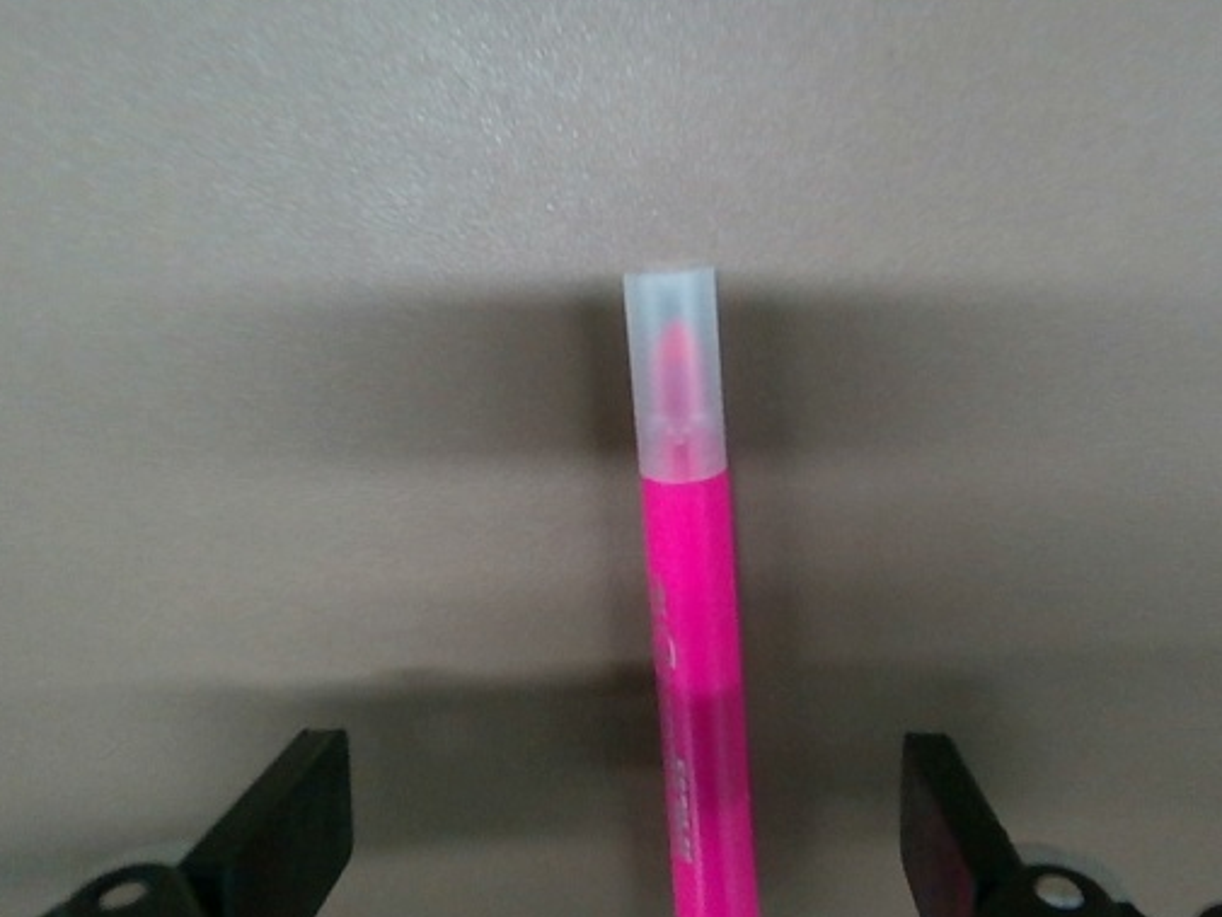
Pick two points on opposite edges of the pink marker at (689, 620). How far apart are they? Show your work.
True span ≈ 1.6 cm
Edges: (652, 624), (739, 617)
Span in pixels = √((739 − 652)² + (624 − 617)²) = 87 px
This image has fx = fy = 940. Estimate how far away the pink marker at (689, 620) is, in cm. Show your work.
Depth = focal length × true span / span in pixels = 940 × 1.6 / 87 = 17.3 cm
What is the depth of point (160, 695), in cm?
17.1
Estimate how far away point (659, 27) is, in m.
0.15
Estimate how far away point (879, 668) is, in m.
0.18
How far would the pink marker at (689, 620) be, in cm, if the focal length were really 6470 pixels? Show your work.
Depth = focal length × true span / span in pixels = 6470 × 1.6 / 87 = 119.0 cm
